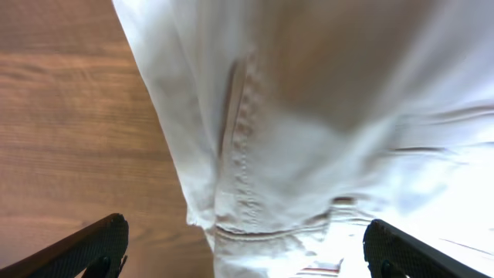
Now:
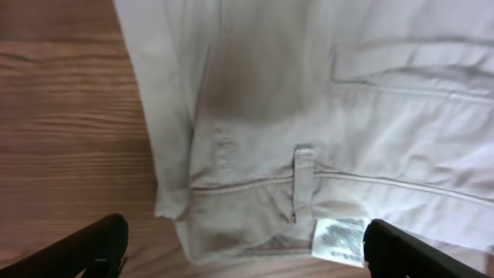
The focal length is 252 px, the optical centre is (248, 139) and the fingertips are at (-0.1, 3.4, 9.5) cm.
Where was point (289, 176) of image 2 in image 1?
[322, 225]
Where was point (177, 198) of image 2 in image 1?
[205, 216]
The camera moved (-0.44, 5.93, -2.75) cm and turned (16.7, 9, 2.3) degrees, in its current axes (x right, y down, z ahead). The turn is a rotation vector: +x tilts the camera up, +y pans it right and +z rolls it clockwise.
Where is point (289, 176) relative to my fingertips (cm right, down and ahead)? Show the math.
In image 1: (322, 225)
Lens distortion: small
Corrected for the turn = (322, 225) rotated by (-16.7, -9, -2.3) degrees = (294, 311)
Parallax in y = 311 − 176 = 135 px
Pixels from centre = 311 − 139 = 172 px
Depth = (focal length × move down − pixels from centre × move ahead) ÷ parallax = (252 × 5.93 − 172 × (-2.75)) ÷ 135 = (1494.36 − (-473)) ÷ 135 = 1967.36 ÷ 135 = 14.6 cm
Right of the camera = (x − centre x) × depth ÷ focal length = (289 − 248) × 14.6 ÷ 252 = 2.4 cm
Down from the camera = (y − centre y) × depth ÷ focal length = (176 − 139) × 14.6 ÷ 252 = 2.1 cm
Offset = (right, down, depth) − fingertips = (2.4, 2.1, 14.6) − (-0.1, 3.4, 9.5) = (2.5, -1.3, 5.1) cm
Would the fingertips close on that exact spot? no
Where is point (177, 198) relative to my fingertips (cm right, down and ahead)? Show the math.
In image 1: (205, 216)
Lens distortion: small
Corrected for the turn = (205, 216) rotated by (-16.7, -9, -2.3) degrees = (158, 316)
Parallax in y = 316 − 198 = 118 px
Pixels from centre = 316 − 139 = 177 px
Depth = (focal length × move down − pixels from centre × move ahead) ÷ parallax = (252 × 5.93 − 177 × (-2.75)) ÷ 118 = (1494.36 − (-486.75)) ÷ 118 = 1981.11 ÷ 118 = 16.8 cm
Right of the camera = (x − centre x) × depth ÷ focal length = (177 − 248) × 16.8 ÷ 252 = -4.7 cm
Down from the camera = (y − centre y) × depth ÷ focal length = (198 − 139) × 16.8 ÷ 252 = 3.9 cm
Offset = (right, down, depth) − fingertips = (-4.7, 3.9, 16.8) − (-0.1, 3.4, 9.5) = (-4.6, 0.5, 7.3) cm
Would the fingertips close on that exact spot? no
